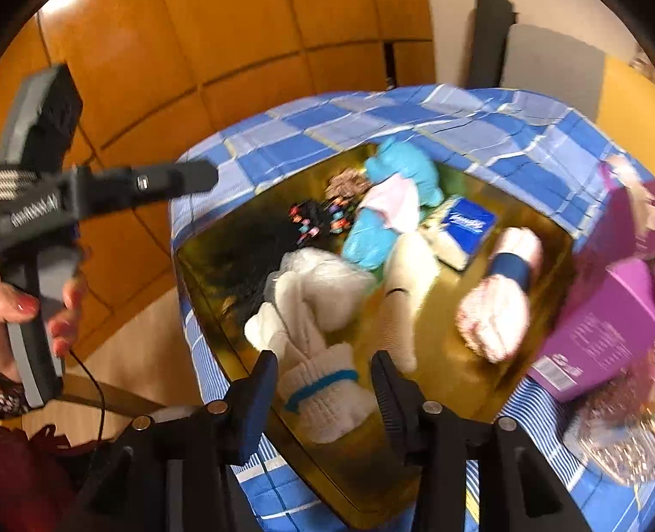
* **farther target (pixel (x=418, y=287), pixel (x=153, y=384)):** pixel (x=153, y=384)
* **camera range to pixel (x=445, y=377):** 17 centimetres
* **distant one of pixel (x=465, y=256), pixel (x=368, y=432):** pixel (x=465, y=256)
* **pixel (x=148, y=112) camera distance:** 57 centimetres
